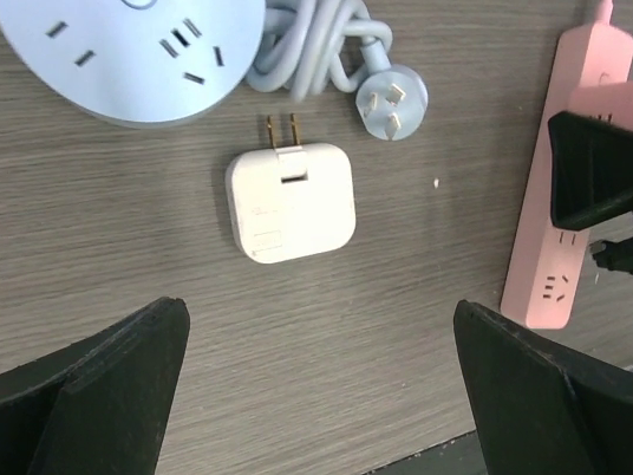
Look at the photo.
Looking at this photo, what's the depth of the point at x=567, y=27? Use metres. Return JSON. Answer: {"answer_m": 0.312}
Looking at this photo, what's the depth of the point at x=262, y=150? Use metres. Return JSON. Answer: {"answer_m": 0.233}
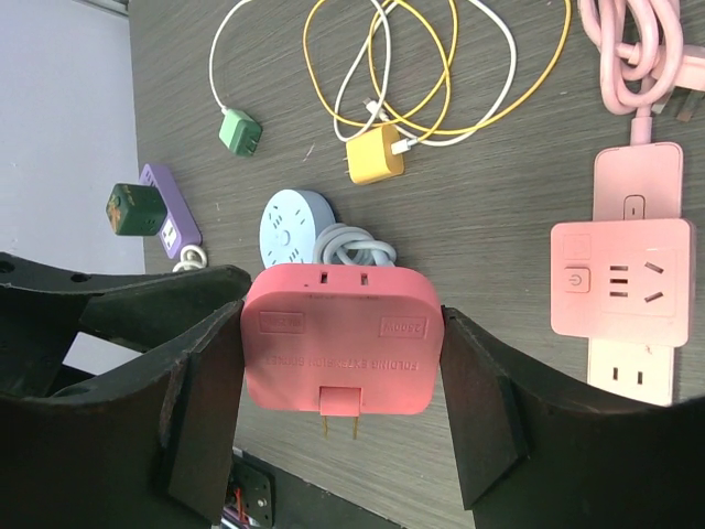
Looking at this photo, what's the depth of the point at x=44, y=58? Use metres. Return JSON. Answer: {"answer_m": 0.693}
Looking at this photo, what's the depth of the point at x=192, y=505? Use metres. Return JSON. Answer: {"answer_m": 0.091}
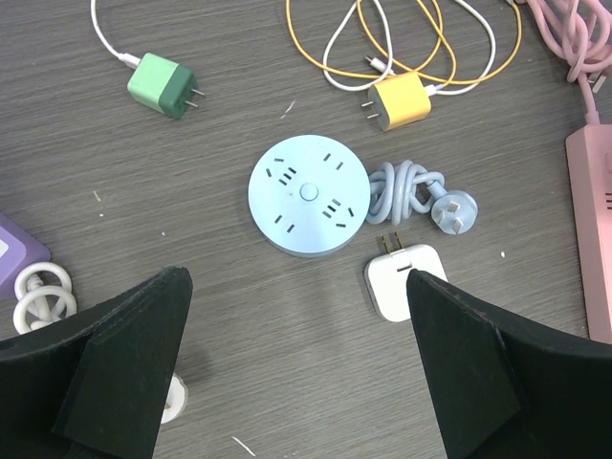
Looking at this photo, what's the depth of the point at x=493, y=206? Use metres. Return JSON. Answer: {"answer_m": 0.351}
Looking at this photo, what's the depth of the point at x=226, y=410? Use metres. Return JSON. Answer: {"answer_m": 0.303}
